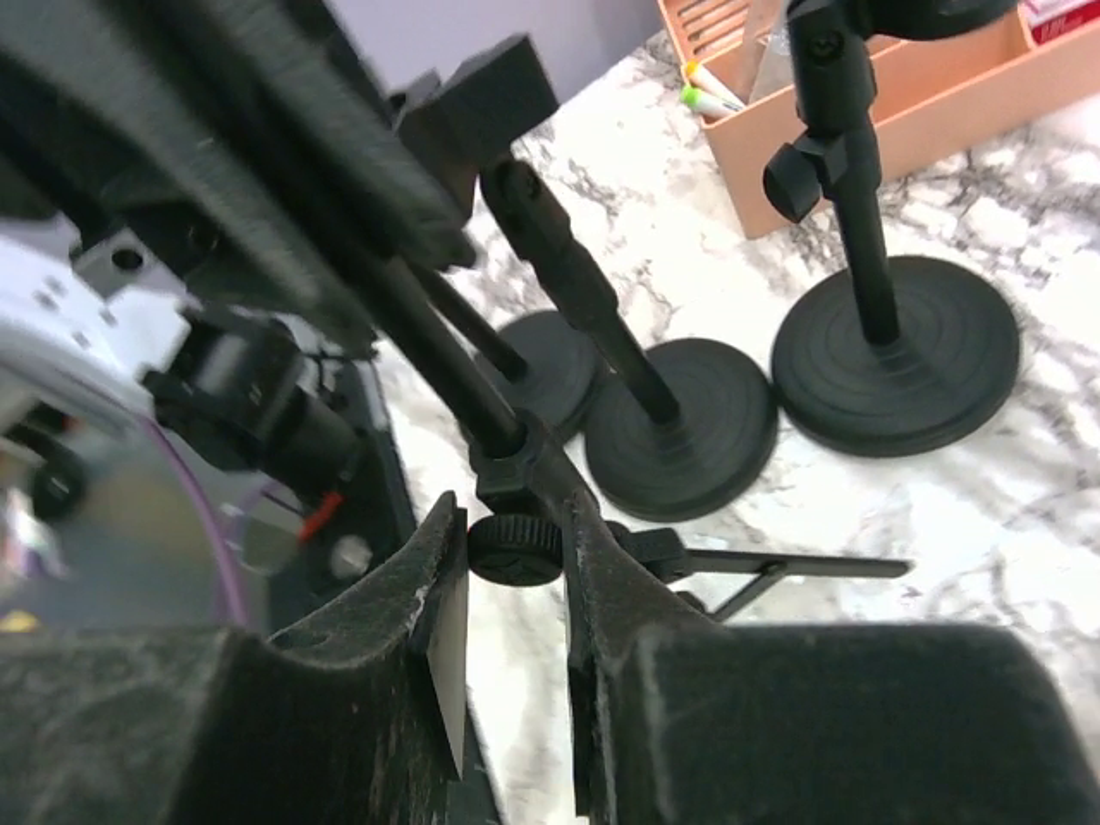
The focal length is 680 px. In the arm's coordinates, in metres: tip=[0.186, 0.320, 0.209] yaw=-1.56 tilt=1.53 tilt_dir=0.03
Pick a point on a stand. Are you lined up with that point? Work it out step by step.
Stand: pixel (887, 373)
Spot straight below the gripper: (528, 505)
Error right in the picture ≈ 0.092 m
Error up in the picture ≈ 0.130 m
Picture right, in the arm's axes = (cos(yaw), sin(yaw)) = (cos(-1.56), sin(-1.56)) = (0.011, -1.000)
Picture up, in the arm's axes = (-sin(yaw), cos(yaw)) = (1.000, 0.011)
Move = error right × picture right + error up × picture up = 0.092 × (0.011, -1.000) + 0.130 × (1.000, 0.011) = (0.131, -0.091) m
Target = tip + move = (0.186, 0.320) + (0.131, -0.091) = (0.317, 0.229) m
Length of the move = √(0.131² + (-0.091)²) = 0.160 m
Lined up (within 0.02 m)? 0.160 ≥ 0.02, so no
